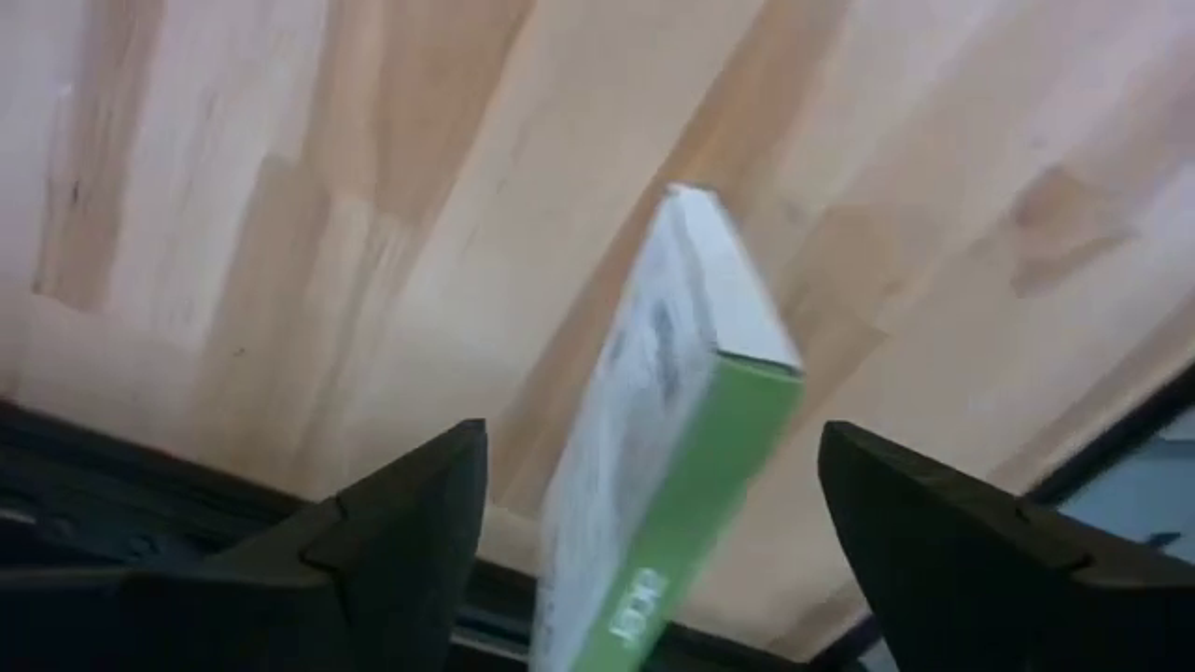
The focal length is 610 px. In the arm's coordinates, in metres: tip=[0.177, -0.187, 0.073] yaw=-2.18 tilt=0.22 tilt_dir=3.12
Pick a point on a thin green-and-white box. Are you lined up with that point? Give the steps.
Thin green-and-white box: pixel (676, 439)
Where the gripper would land: (658, 447)
Error right in the picture ≈ 0.000 m
Error up in the picture ≈ 0.010 m
Picture right, in the arm's axes = (cos(yaw), sin(yaw)) = (cos(-2.18), sin(-2.18)) = (-0.572, -0.820)
Picture up, in the arm's axes = (-sin(yaw), cos(yaw)) = (0.820, -0.572)
Move = error right × picture right + error up × picture up = 0.000 × (-0.572, -0.820) + 0.010 × (0.820, -0.572) = (0.008, -0.006) m
Goal = tip + move = (0.177, -0.187) + (0.008, -0.006) = (0.185, -0.193) m
Distance to move = √(0.008² + (-0.006)²) = 0.010 m
Lined up (within 0.02 m)? 0.010 < 0.02, so yes
